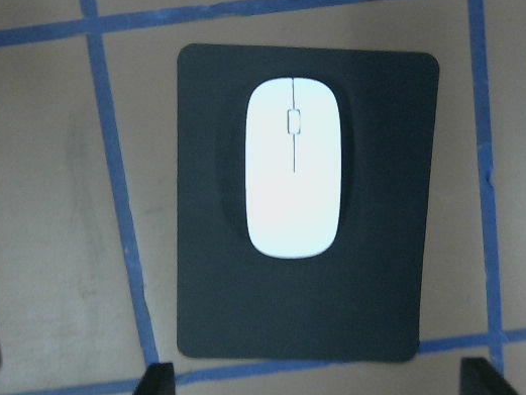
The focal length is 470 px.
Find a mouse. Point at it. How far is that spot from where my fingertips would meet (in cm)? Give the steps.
Where the fingertips would meet: at (315, 373), depth ≈ 16.0 cm
Mouse: at (292, 161), depth ≈ 29.1 cm
Forward = object depth - fingertip depth = 29.1 - 16.0 = 13.1 cm
Right of the fingertips ≈ -0.6 cm
Down from the fingertips ≈ -8.3 cm
Distance = sqrt(forward^2 + right^2 + down^2) = sqrt(13.1^2 + (-0.6)^2 + (-8.3)^2) = 15.5 cm
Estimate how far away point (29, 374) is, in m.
0.317
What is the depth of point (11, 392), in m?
0.318
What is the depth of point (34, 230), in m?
0.304
